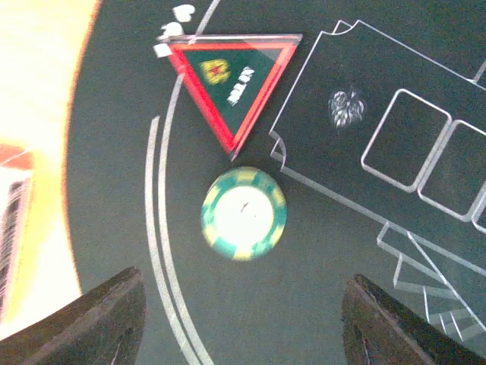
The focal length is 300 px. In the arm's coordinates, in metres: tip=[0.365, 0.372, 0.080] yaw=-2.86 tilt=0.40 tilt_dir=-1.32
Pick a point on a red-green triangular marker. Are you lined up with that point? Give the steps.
Red-green triangular marker: at (231, 72)
Spot straight below the gripper: (245, 248)
Gap right in the image ≈ -0.007 m
Gap up in the image ≈ 0.086 m
Image right, in the arm's axes = (cos(yaw), sin(yaw)) = (cos(-2.86), sin(-2.86)) = (-0.961, -0.278)
Image up, in the arm's axes = (-sin(yaw), cos(yaw)) = (0.278, -0.961)
Move = gap right × image right + gap up × image up = -0.007 × (-0.961, -0.278) + 0.086 × (0.278, -0.961) = (0.031, -0.081) m
Goal = tip + move = (0.365, 0.372) + (0.031, -0.081) = (0.396, 0.291) m
Length of the move = √(0.031² + (-0.081)²) = 0.087 m
Lined up (within 0.02 m)? 0.087 ≥ 0.02, so no
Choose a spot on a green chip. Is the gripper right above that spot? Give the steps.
Green chip: at (244, 212)
Spot straight below the gripper: (245, 248)
Gap right in the image ≈ -0.001 m
Gap up in the image ≈ 0.017 m
Image right, in the arm's axes = (cos(yaw), sin(yaw)) = (cos(-2.86), sin(-2.86)) = (-0.961, -0.278)
Image up, in the arm's axes = (-sin(yaw), cos(yaw)) = (0.278, -0.961)
Move = gap right × image right + gap up × image up = -0.001 × (-0.961, -0.278) + 0.017 × (0.278, -0.961) = (0.006, -0.016) m
Goal = tip + move = (0.365, 0.372) + (0.006, -0.016) = (0.371, 0.356) m
Length of the move = √(0.006² + (-0.016)²) = 0.017 m
Lined up (within 0.02 m)? 0.017 < 0.02, so yes
